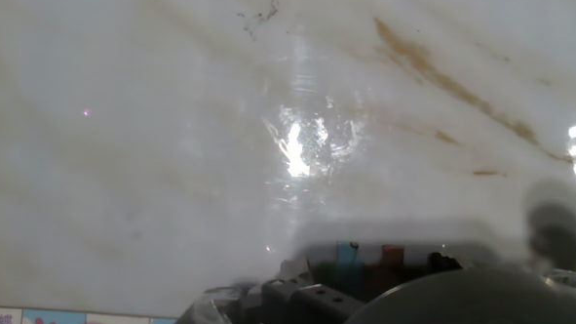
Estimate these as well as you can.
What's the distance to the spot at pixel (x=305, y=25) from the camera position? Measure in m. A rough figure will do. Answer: About 0.22m
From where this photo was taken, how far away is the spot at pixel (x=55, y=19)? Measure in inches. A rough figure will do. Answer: About 9in
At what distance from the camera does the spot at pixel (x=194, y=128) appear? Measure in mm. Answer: About 219mm
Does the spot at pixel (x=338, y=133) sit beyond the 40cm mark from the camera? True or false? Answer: False
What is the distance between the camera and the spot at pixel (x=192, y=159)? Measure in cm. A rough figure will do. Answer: About 22cm
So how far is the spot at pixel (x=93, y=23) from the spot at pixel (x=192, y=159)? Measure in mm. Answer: About 86mm
